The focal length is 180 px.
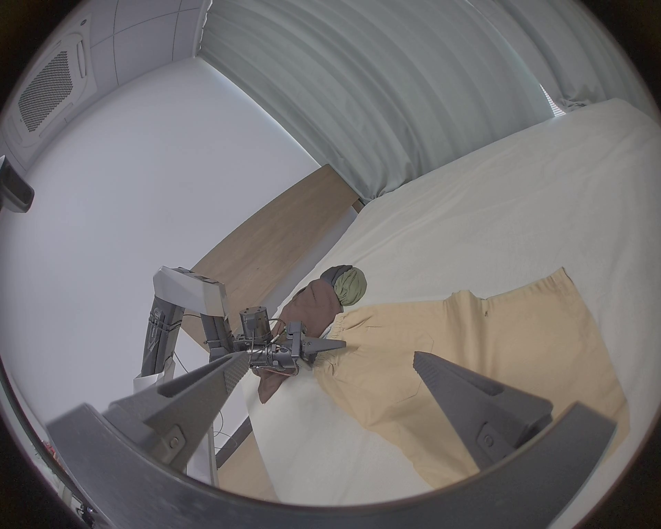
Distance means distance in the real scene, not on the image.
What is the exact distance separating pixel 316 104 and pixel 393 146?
639 millimetres

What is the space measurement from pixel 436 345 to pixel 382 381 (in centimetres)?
9.8

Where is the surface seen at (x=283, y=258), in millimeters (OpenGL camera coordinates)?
(-274, 37, -1046)

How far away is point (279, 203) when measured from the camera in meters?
1.101

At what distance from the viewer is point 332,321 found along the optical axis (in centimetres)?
49.0

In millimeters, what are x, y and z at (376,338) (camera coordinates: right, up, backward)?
(90, -139, -321)

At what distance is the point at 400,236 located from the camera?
60.2cm

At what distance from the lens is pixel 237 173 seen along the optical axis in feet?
3.396

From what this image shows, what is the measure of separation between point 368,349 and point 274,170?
130.6cm

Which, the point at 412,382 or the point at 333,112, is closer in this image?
the point at 412,382

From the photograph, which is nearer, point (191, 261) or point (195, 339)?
point (195, 339)

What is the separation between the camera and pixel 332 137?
115.5cm

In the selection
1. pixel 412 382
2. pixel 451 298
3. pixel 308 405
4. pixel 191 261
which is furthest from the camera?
pixel 191 261

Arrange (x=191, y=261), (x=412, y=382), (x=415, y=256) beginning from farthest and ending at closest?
(x=191, y=261) → (x=415, y=256) → (x=412, y=382)

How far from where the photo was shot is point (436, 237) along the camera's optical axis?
0.443 metres

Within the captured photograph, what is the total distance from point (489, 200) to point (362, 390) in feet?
1.801

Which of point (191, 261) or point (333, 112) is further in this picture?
point (333, 112)

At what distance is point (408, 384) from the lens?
0.675ft

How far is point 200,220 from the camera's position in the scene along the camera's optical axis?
0.880 m

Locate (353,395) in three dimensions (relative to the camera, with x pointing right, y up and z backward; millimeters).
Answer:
(35, -193, -227)

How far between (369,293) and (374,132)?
1.087 metres

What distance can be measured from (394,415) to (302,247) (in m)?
1.027

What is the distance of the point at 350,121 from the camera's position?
99.9 centimetres
